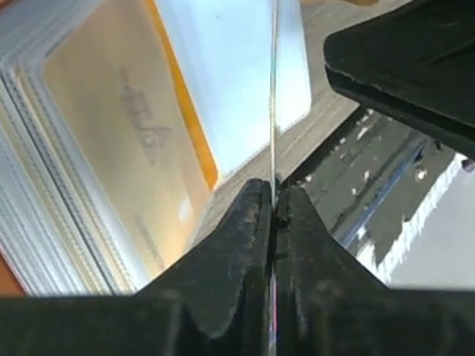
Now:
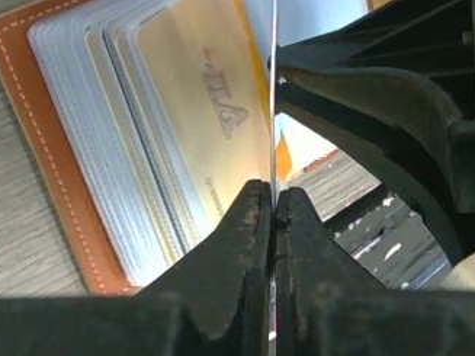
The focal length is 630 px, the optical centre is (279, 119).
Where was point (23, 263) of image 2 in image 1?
out of view
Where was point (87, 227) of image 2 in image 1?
out of view
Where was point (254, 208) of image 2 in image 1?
on the gripper
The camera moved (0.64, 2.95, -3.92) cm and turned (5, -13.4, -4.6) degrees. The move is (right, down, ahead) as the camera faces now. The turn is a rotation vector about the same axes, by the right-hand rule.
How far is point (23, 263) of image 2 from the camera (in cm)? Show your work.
Match in image 1: out of view, so can't triangulate
Depth ≈ 19.9 cm
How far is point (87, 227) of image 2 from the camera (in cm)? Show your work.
Match in image 1: out of view, so can't triangulate
Depth ≈ 20.5 cm
